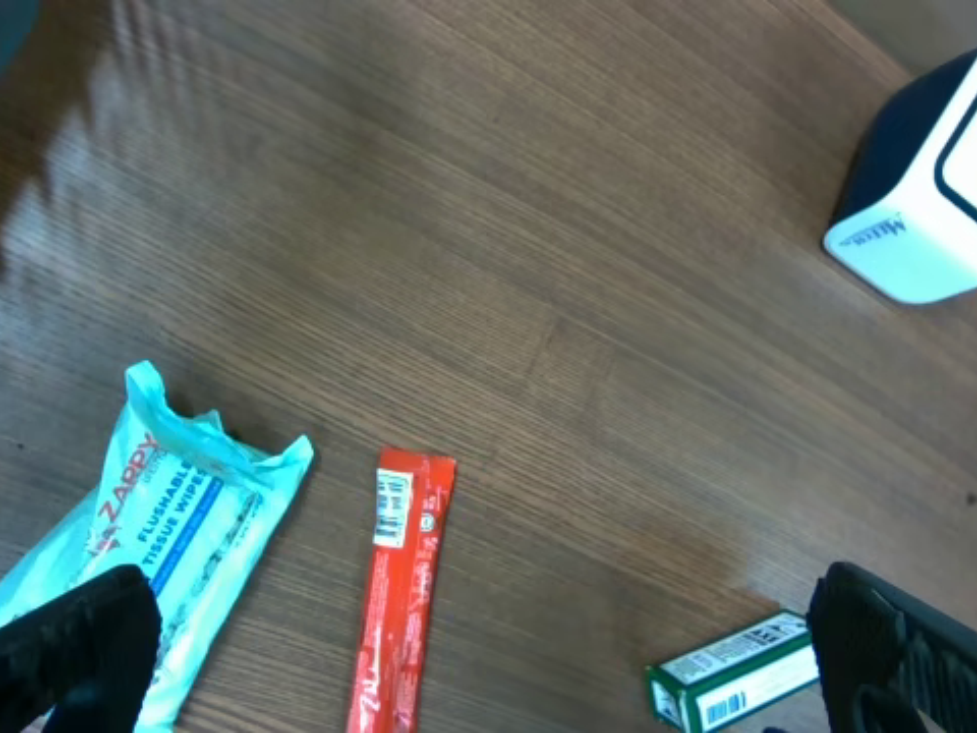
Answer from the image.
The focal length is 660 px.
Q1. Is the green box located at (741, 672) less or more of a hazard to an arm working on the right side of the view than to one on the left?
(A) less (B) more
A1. (B) more

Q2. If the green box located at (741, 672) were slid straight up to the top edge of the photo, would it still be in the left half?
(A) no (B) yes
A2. (A) no

